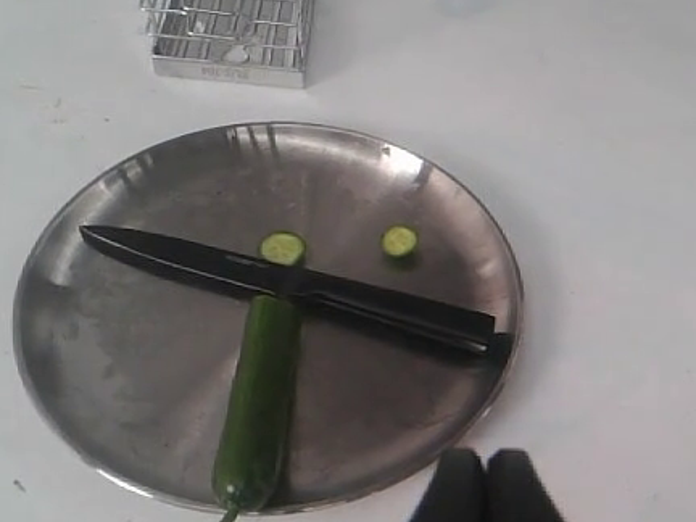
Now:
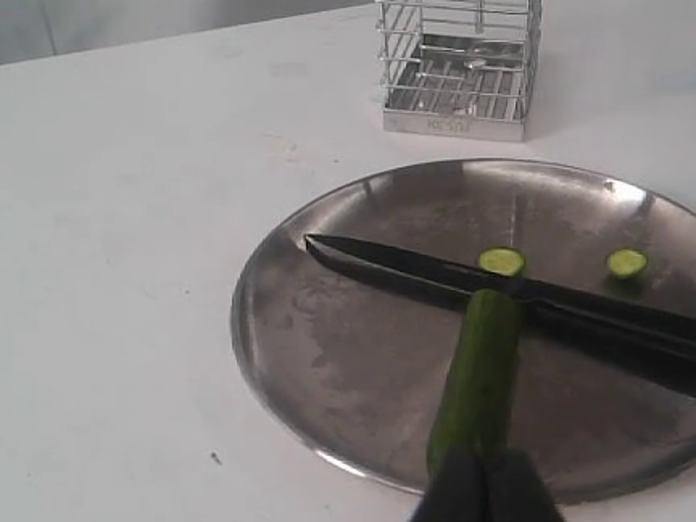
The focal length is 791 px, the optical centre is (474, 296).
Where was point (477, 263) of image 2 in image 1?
[259, 252]
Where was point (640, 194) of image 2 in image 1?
[416, 162]
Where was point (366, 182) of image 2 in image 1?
[140, 158]
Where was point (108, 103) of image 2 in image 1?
out of view
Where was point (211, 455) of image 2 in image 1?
[14, 482]
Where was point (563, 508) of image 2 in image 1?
[338, 496]
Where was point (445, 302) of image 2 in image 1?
[230, 293]
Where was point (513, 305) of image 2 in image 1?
[290, 308]
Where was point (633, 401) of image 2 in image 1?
[400, 387]
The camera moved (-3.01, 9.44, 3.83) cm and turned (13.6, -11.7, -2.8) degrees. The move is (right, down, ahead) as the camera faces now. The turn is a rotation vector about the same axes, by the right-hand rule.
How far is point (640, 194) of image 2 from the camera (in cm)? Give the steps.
In image 1: (416, 162)
Lens distortion: small
Corrected for the turn = (416, 162) rotated by (-13.6, 11.7, 2.8) degrees = (581, 353)
Shift in y = 353 − 194 = 159 px
Pixels from centre = 353 − 296 = 57 px
Depth = (focal length × move down − pixels from centre × move ahead) ÷ shift = (791 × 9.44 − 57 × 3.83) ÷ 159 = (7467.04 − 218.31) ÷ 159 = 7248.73 ÷ 159 = 45.6 cm
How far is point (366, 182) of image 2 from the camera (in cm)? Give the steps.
In image 1: (140, 158)
Lens distortion: small
Corrected for the turn = (140, 158) rotated by (-13.6, 11.7, 2.8) degrees = (323, 339)
Shift in y = 339 − 182 = 157 px
Pixels from centre = 339 − 296 = 43 px
Depth = (focal length × move down − pixels from centre × move ahead) ÷ shift = (791 × 9.44 − 43 × 3.83) ÷ 157 = (7467.04 − 164.69) ÷ 157 = 7302.35 ÷ 157 = 46.5 cm
